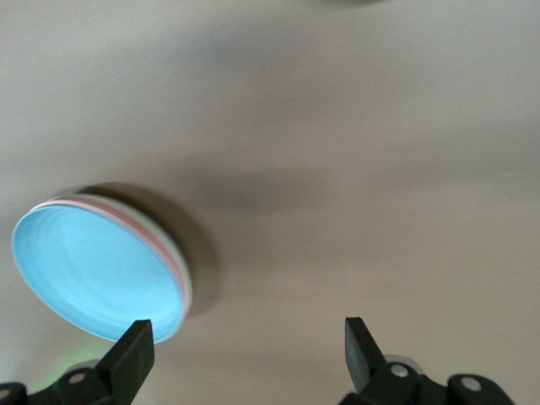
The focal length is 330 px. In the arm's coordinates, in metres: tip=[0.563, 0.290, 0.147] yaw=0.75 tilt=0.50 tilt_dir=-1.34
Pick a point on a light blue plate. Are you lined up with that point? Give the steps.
Light blue plate: at (98, 276)
Where the gripper would land: (301, 186)
Offset right in the image ≈ -0.230 m
Offset up in the image ≈ -0.131 m
Image right, in the arm's axes = (cos(yaw), sin(yaw)) = (cos(0.75), sin(0.75)) = (0.732, 0.682)
Image up, in the arm's axes = (-sin(yaw), cos(yaw)) = (-0.682, 0.732)
Move = offset right · image right + offset up · image up = -0.230 · (0.732, 0.682) + (-0.131) · (-0.682, 0.732) = (-0.079, -0.253) m
New position = tip + move = (0.563, 0.290) + (-0.079, -0.253) = (0.484, 0.037) m
Length of the move = √((-0.079)² + (-0.253)²) = 0.265 m
Lined up (within 0.02 m)? 0.265 ≥ 0.02, so no
